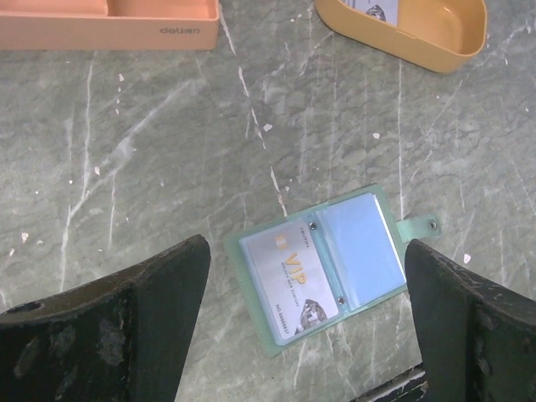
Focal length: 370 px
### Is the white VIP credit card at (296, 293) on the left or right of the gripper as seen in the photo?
left

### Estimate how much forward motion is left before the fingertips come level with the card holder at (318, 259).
approximately 82 mm

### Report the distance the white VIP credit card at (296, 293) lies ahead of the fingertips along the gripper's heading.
approximately 53 mm

